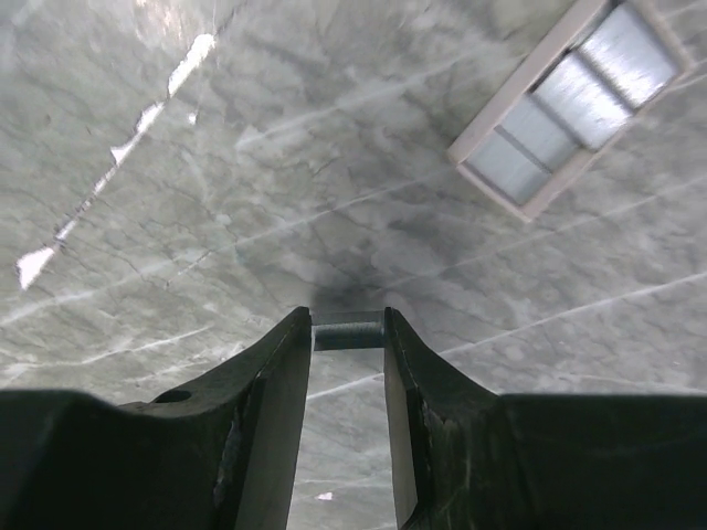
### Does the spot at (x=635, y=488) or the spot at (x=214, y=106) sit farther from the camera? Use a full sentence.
Depth comparison of the spot at (x=635, y=488) and the spot at (x=214, y=106): the farther is the spot at (x=214, y=106).

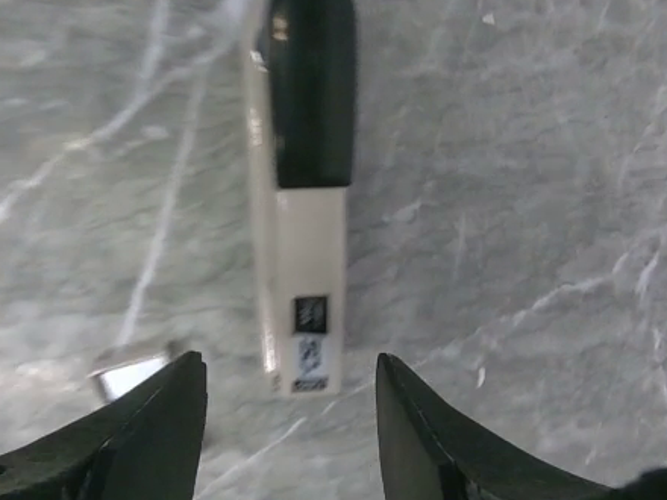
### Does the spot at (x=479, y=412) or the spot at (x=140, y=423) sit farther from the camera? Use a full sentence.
Depth comparison of the spot at (x=479, y=412) and the spot at (x=140, y=423): the farther is the spot at (x=479, y=412).

